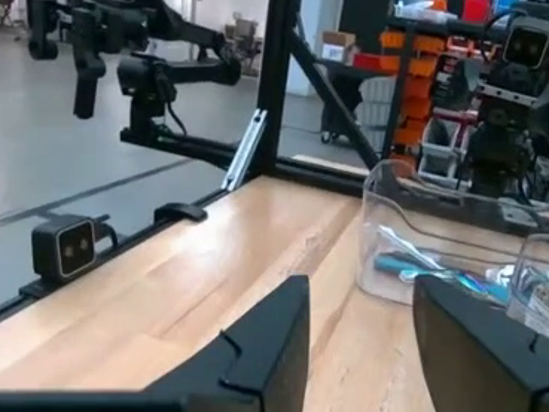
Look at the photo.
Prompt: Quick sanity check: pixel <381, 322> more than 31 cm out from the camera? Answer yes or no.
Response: yes

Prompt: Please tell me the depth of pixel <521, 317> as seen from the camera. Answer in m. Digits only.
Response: 0.356

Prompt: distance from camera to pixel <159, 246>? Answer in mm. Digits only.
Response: 527

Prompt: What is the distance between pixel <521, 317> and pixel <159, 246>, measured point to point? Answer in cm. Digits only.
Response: 35.8

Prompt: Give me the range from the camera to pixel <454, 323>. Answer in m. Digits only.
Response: 0.078

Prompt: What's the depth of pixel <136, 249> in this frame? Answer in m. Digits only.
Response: 0.517

